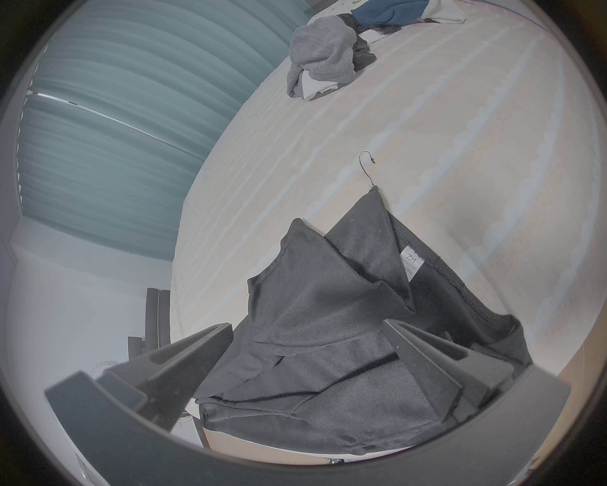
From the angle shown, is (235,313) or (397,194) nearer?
(397,194)

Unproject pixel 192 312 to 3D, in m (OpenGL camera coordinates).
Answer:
(-0.364, -0.223, -0.448)

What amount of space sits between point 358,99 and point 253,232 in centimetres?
29.0

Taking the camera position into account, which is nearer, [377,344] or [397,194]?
[377,344]

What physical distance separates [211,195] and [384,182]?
627mm

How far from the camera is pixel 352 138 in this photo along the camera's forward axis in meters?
0.193

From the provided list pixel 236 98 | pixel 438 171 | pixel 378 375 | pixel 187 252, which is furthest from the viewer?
pixel 236 98

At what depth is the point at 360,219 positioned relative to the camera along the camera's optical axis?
0.154 metres

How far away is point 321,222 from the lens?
192mm

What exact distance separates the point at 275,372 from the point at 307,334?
8.0 centimetres

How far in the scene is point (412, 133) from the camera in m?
0.140

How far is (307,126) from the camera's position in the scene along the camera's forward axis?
0.265 meters

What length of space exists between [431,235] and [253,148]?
0.465m

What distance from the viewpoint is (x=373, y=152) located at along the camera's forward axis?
168 millimetres

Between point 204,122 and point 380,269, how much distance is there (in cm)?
162.4

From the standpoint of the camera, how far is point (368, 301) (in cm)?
12.7

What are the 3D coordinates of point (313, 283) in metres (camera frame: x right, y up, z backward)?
(0.011, -0.044, -0.175)

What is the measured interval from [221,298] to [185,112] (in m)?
1.518

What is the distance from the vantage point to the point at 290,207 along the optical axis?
0.237 metres

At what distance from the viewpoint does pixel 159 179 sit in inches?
47.82

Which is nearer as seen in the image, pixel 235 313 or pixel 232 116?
pixel 235 313

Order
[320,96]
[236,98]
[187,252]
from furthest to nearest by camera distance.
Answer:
[236,98]
[187,252]
[320,96]

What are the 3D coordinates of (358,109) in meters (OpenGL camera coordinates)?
(0.083, 0.204, -0.198)
